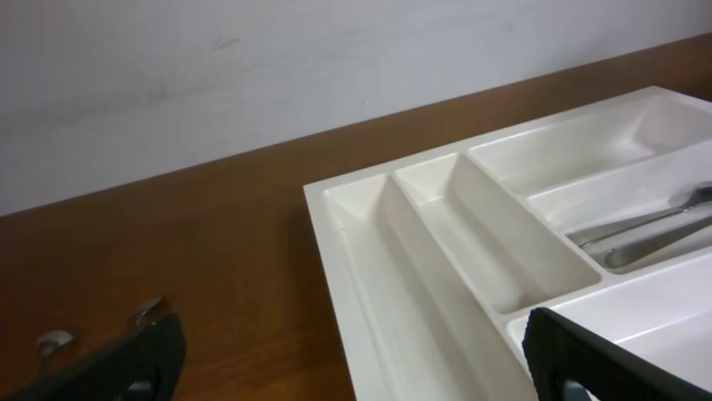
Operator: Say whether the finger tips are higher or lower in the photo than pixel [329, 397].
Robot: higher
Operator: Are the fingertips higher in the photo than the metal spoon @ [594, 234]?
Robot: no
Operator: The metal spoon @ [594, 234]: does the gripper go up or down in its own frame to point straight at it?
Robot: down
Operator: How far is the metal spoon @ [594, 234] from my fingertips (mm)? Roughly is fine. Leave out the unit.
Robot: 307
